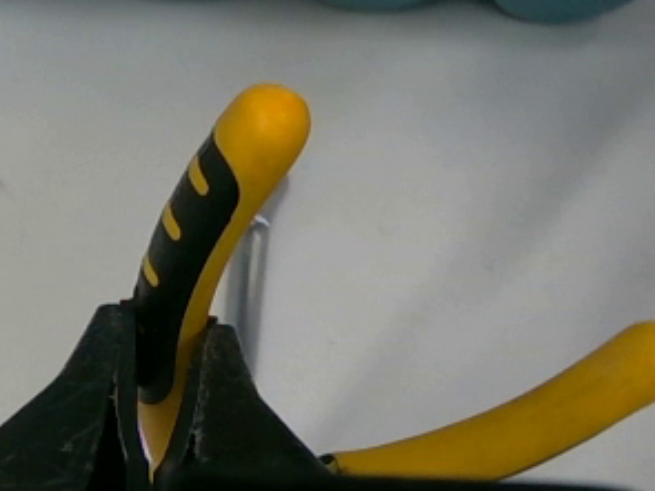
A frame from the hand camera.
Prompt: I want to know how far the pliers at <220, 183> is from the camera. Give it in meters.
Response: approximately 0.122 m

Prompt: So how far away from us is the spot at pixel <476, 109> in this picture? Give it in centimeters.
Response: approximately 55.1 cm

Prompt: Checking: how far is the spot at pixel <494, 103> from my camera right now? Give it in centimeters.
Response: approximately 55.4 cm

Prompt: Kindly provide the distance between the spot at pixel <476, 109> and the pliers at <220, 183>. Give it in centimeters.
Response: approximately 44.7 cm

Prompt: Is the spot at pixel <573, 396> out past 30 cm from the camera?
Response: nope

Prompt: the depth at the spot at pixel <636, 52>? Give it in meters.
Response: approximately 0.590 m

